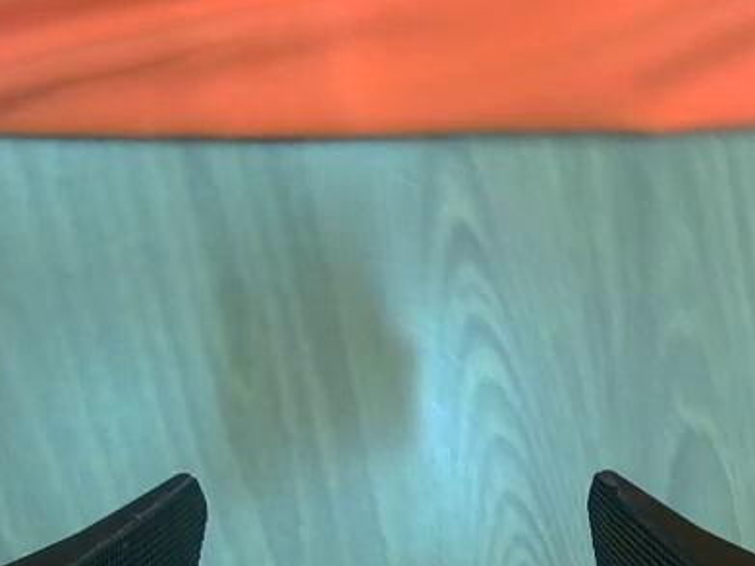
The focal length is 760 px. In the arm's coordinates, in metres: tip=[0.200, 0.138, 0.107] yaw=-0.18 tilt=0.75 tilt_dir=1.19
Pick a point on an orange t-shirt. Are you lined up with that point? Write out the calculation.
Orange t-shirt: at (12, 28)
Where the gripper would land if it went straight down: (346, 411)
Offset right in the image: about -0.088 m
Offset up in the image: about 0.109 m
Image right, in the arm's axes = (cos(yaw), sin(yaw)) = (cos(-0.18), sin(-0.18)) = (0.984, -0.179)
Image up, in the arm's axes = (-sin(yaw), cos(yaw)) = (0.179, 0.984)
Move = offset right * image right + offset up * image up = -0.088 * (0.984, -0.179) + 0.109 * (0.179, 0.984) = (-0.067, 0.123) m
New position = tip + move = (0.200, 0.138) + (-0.067, 0.123) = (0.133, 0.261) m
Distance to move = sqrt((-0.067)^2 + 0.123^2) = 0.140 m
Lined up (within 0.02 m)? 0.140 >= 0.02, so no
